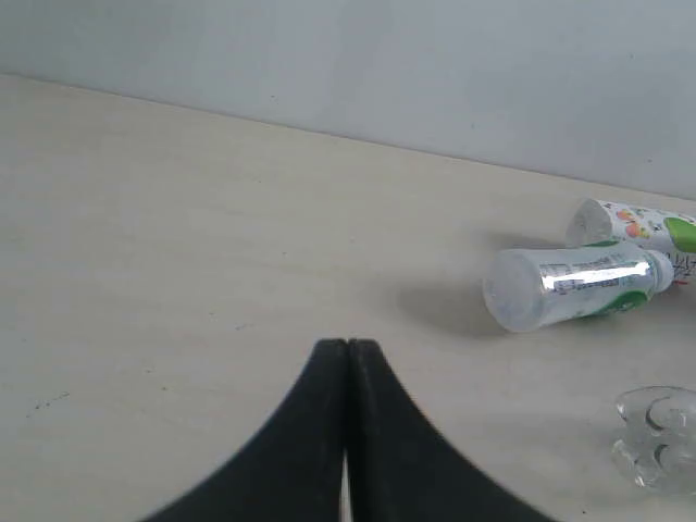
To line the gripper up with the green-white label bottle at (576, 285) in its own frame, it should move 171 mm to the right and 103 mm down.
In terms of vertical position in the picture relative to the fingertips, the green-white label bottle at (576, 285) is further up.
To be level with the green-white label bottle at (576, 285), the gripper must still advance 264 mm.
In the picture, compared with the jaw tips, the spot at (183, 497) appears lower.
